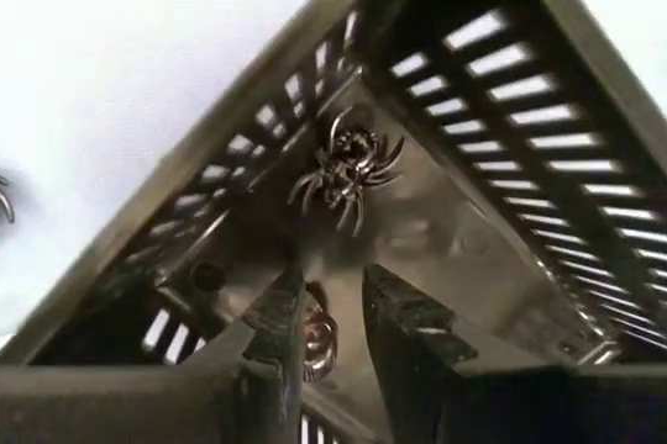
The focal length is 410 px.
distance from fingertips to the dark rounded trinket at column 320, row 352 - 2.3 centimeters
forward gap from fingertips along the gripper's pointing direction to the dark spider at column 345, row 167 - 0.9 centimeters
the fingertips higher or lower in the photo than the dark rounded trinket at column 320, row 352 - higher
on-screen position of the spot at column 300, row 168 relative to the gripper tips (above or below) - above
